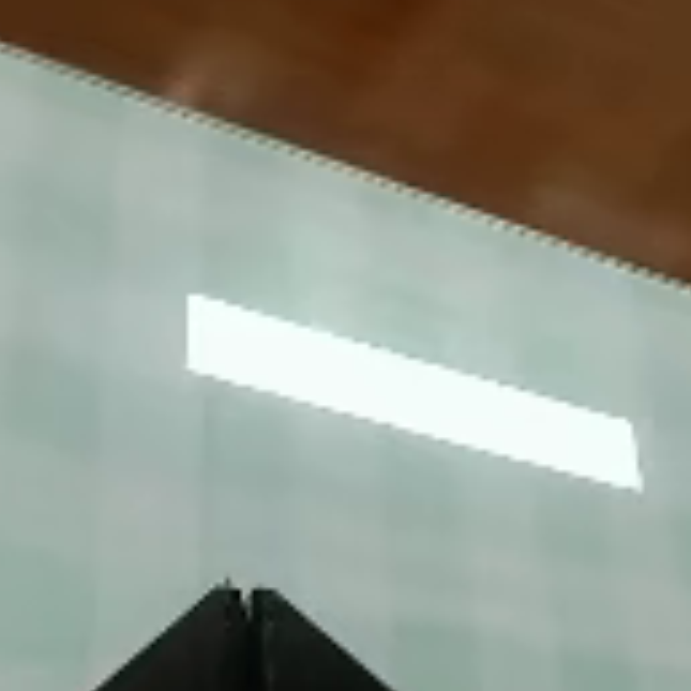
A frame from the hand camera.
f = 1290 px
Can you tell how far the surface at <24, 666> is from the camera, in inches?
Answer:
~15.7 in
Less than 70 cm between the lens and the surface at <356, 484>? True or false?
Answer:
true
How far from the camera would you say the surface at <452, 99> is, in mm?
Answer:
~681 mm
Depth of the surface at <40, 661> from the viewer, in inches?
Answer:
~15.8 in
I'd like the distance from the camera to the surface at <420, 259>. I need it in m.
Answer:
~0.592 m
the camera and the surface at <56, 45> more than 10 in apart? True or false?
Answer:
true
